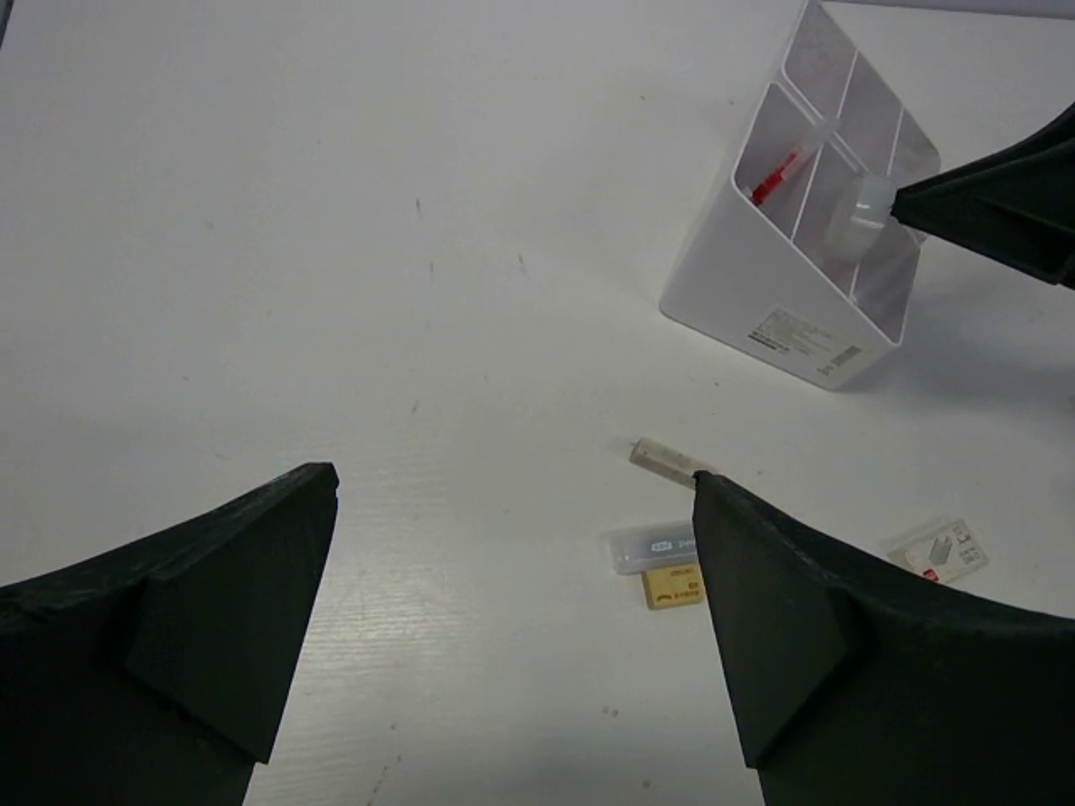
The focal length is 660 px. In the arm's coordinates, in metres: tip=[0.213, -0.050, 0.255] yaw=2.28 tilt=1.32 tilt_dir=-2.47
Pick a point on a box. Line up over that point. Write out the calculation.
Box: pixel (790, 321)
Going straight down, the gripper lands at: (456, 621)
Offset right in the picture ≈ 0.199 m
Offset up in the picture ≈ 0.183 m
Picture right, in the arm's axes = (cos(yaw), sin(yaw)) = (cos(2.28), sin(2.28)) = (-0.651, 0.759)
Picture up, in the arm's axes = (-sin(yaw), cos(yaw)) = (-0.759, -0.651)
Move = offset right × picture right + offset up × picture up = 0.199 × (-0.651, 0.759) + 0.183 × (-0.759, -0.651) = (-0.268, 0.032) m
Goal = tip + move = (0.213, -0.050) + (-0.268, 0.032) = (-0.055, -0.018) m
Length of the move = √((-0.268)² + 0.032²) = 0.270 m
Already lined up (within 0.02 m)? 0.270 ≥ 0.02, so no
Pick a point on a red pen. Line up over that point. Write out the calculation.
Red pen: pixel (773, 177)
Going straight down, the gripper lands at: (456, 621)
Offset right in the picture ≈ 0.181 m
Offset up in the picture ≈ 0.266 m
Picture right, in the arm's axes = (cos(yaw), sin(yaw)) = (cos(2.28), sin(2.28)) = (-0.651, 0.759)
Picture up, in the arm's axes = (-sin(yaw), cos(yaw)) = (-0.759, -0.651)
Move = offset right × picture right + offset up × picture up = 0.181 × (-0.651, 0.759) + 0.266 × (-0.759, -0.651) = (-0.320, -0.036) m
Goal = tip + move = (0.213, -0.050) + (-0.320, -0.036) = (-0.107, -0.086) m
Length of the move = √((-0.320)² + (-0.036)²) = 0.322 m
Already lined up (within 0.02 m)? 0.322 ≥ 0.02, so no
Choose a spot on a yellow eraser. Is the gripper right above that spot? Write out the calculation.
Yellow eraser: pixel (672, 585)
Going straight down, the gripper lands at: (456, 621)
Offset right in the picture ≈ 0.125 m
Offset up in the picture ≈ 0.022 m
Picture right, in the arm's axes = (cos(yaw), sin(yaw)) = (cos(2.28), sin(2.28)) = (-0.651, 0.759)
Picture up, in the arm's axes = (-sin(yaw), cos(yaw)) = (-0.759, -0.651)
Move = offset right × picture right + offset up × picture up = 0.125 × (-0.651, 0.759) + 0.022 × (-0.759, -0.651) = (-0.098, 0.081) m
Goal = tip + move = (0.213, -0.050) + (-0.098, 0.081) = (0.115, 0.031) m
Length of the move = √((-0.098)² + 0.081²) = 0.127 m
Lined up (within 0.02 m)? 0.127 ≥ 0.02, so no
